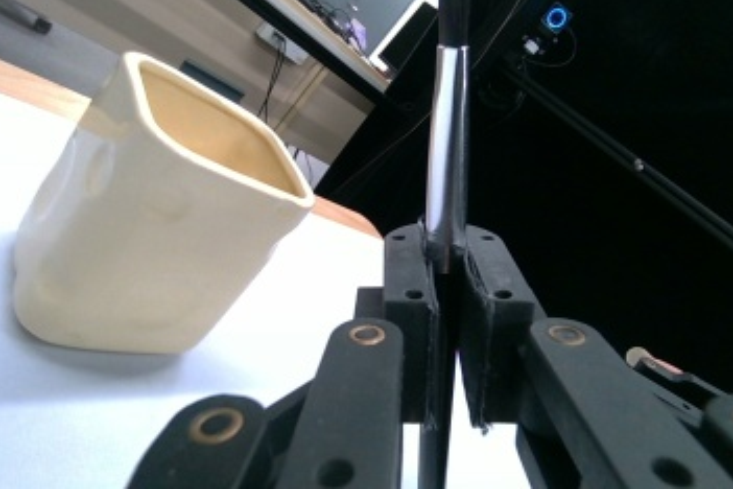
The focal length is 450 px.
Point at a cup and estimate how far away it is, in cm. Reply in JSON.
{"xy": [172, 199], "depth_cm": 16.3}
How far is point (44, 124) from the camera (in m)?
0.298
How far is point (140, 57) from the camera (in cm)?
19.4
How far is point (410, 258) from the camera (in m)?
0.097
